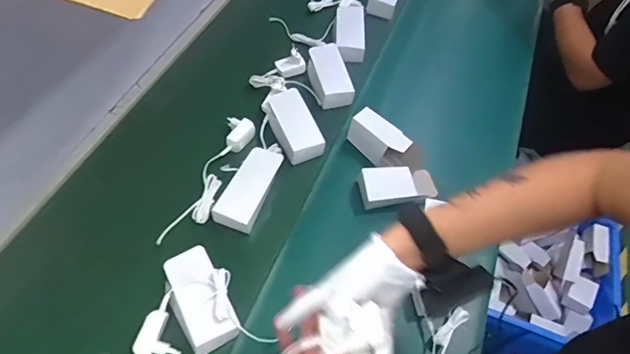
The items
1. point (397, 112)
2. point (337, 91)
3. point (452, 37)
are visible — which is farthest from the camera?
point (397, 112)

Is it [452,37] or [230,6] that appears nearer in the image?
[230,6]

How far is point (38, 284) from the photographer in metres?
0.704

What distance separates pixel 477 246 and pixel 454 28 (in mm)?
1050

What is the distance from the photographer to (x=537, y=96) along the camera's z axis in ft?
3.517

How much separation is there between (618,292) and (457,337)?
829 millimetres

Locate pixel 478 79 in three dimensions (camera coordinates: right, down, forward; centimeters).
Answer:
(52.1, -31.1, 133.5)

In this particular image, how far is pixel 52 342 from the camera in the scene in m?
0.686

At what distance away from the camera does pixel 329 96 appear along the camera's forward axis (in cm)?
86.8

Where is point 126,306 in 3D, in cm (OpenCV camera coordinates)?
(-31.4, 21.6, 75.6)

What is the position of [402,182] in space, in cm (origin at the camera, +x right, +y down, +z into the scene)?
(15.6, 0.8, 75.6)

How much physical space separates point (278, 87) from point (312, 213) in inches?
10.71

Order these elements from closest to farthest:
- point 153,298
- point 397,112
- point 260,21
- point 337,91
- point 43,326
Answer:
point 43,326
point 153,298
point 337,91
point 260,21
point 397,112

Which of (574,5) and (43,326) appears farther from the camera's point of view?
(574,5)

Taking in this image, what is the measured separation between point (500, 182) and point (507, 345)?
902 mm

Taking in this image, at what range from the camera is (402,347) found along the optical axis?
0.644 m

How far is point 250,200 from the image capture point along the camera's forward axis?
28.96 inches

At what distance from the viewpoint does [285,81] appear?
882 mm

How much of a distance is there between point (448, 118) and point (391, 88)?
235 mm

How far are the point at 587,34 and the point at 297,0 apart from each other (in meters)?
0.671

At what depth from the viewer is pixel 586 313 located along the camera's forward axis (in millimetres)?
1130

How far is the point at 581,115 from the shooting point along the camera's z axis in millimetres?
1057

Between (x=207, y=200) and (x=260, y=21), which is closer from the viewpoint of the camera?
(x=207, y=200)
